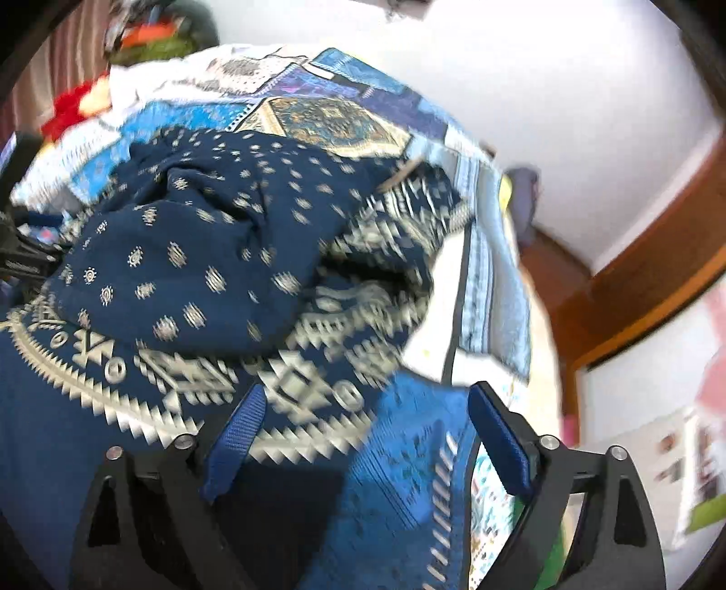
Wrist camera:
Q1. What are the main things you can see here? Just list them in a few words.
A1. Dark patterned cloth, patchwork bedspread, white wall, gripper fingers

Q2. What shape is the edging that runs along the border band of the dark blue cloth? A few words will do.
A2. Zigzag, like sawtooth triangles

Q3. Given point (532, 150) and the spot at (409, 477), return the one farther from the camera. Reply in plain English.
A3. Between the spot at (409, 477) and point (532, 150), the one that lies farther from the camera is point (532, 150).

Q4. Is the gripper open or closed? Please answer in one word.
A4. Open

